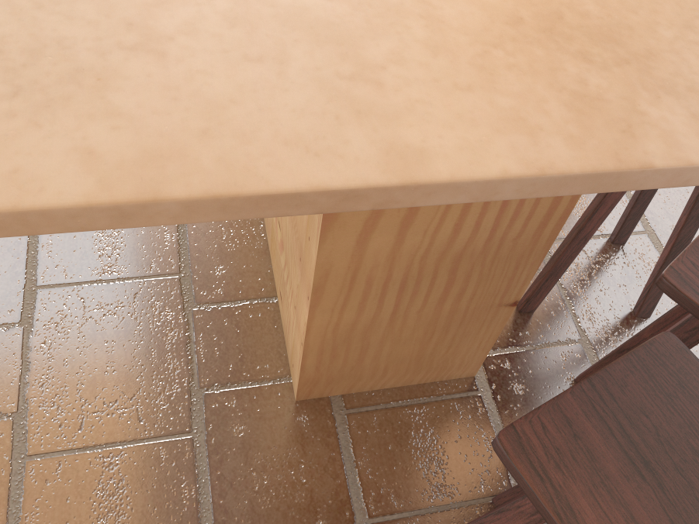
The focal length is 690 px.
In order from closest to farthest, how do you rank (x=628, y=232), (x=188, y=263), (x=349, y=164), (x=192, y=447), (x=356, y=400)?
(x=349, y=164) → (x=192, y=447) → (x=356, y=400) → (x=188, y=263) → (x=628, y=232)

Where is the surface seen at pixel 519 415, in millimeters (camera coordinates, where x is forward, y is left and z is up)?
(1969, -488, -443)

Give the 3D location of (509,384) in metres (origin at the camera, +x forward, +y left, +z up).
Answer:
(2.03, -0.47, -0.36)

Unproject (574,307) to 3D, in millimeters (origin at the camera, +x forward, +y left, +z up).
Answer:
(2226, -732, -148)

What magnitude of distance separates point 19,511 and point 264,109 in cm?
137

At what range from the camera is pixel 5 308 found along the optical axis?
1969mm

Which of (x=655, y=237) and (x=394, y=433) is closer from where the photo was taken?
(x=394, y=433)

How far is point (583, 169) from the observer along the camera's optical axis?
2.49 feet

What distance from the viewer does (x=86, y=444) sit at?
5.80 feet

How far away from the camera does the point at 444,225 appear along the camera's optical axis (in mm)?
1380

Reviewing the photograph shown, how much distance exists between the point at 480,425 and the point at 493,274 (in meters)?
0.57

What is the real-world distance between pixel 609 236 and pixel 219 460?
1.54m

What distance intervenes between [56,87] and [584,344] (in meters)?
1.81

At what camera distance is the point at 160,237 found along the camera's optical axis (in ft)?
7.17

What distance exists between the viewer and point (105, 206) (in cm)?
65

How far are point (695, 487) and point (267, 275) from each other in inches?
55.9

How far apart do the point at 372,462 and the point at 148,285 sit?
845 mm

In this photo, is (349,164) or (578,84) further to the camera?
(578,84)

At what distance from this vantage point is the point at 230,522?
1.70 meters

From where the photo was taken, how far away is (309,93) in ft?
2.55

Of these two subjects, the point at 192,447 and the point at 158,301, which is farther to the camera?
the point at 158,301

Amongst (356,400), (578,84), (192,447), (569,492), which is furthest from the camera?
(356,400)

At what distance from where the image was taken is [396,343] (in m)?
1.76
